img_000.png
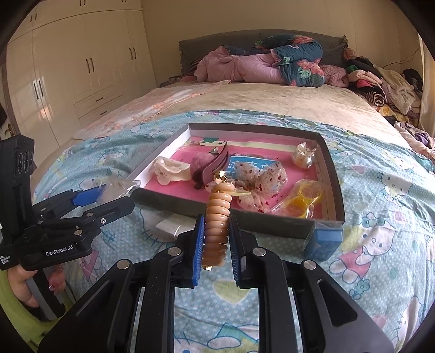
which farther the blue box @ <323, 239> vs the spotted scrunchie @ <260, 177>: the spotted scrunchie
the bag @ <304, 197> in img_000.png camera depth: 18.9 cm
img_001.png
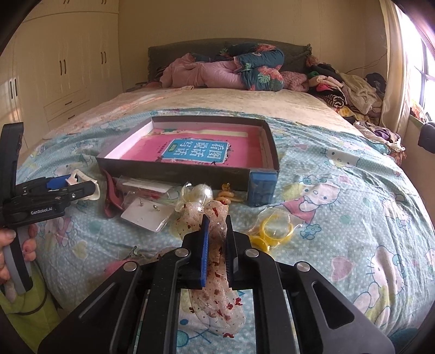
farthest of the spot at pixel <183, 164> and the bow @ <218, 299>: the spot at pixel <183, 164>
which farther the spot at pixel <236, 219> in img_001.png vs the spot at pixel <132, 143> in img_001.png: the spot at pixel <132, 143> in img_001.png
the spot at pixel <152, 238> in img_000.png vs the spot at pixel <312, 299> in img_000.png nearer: the spot at pixel <312, 299> in img_000.png
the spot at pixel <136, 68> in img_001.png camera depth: 209.4 cm
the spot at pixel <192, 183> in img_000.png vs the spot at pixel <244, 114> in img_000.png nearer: the spot at pixel <192, 183> in img_000.png
